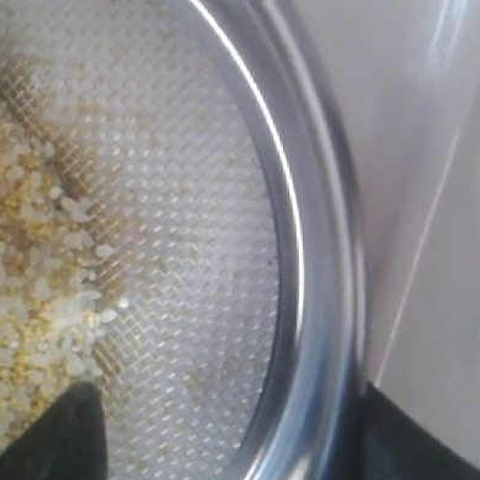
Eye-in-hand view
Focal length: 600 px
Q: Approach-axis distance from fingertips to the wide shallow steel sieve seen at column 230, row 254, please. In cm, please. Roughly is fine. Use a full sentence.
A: The wide shallow steel sieve seen at column 230, row 254 lies ahead of the gripper tips, along the gripper axis, by 3 cm.
